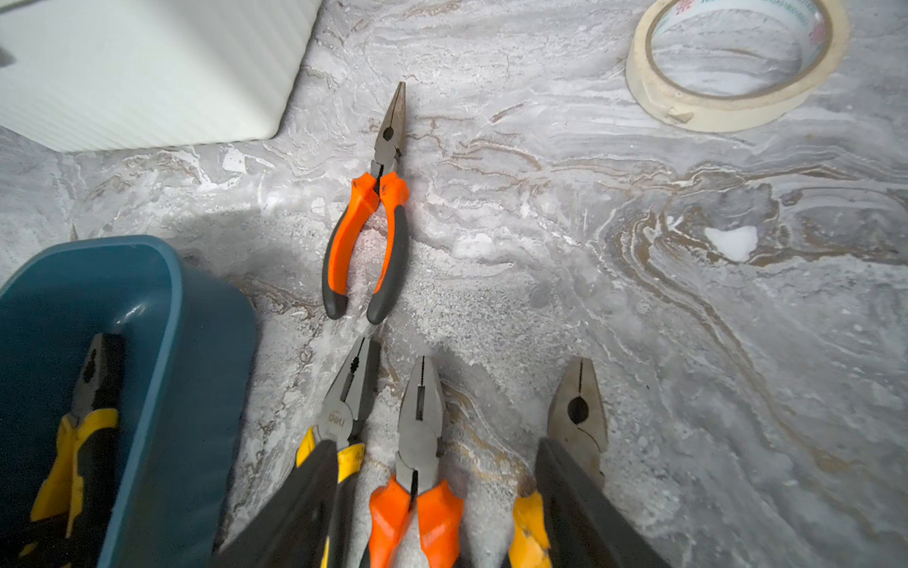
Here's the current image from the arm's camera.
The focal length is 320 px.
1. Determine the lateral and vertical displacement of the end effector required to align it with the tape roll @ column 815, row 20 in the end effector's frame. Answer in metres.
To center the tape roll @ column 815, row 20 on the tool axis, the gripper moves 0.210 m to the right and 0.129 m up.
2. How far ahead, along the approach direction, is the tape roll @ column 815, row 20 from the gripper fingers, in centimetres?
The forward distance from the fingertips along the gripper's pointing direction to the tape roll @ column 815, row 20 is 16.0 cm.
